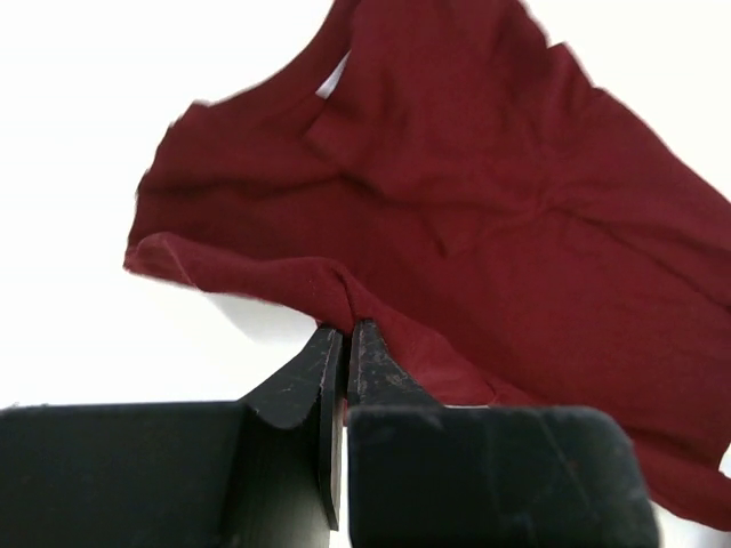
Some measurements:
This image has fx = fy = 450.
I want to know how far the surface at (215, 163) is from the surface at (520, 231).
Approximately 23.9 centimetres.
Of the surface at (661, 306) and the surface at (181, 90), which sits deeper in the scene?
It would be the surface at (661, 306).
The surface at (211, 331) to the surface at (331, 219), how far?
Looks like 11.2 centimetres.
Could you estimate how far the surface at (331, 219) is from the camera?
The surface at (331, 219) sits about 31.6 centimetres away.
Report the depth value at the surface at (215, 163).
Somewhere near 28.2 centimetres.
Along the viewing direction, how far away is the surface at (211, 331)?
That's 30.2 centimetres.
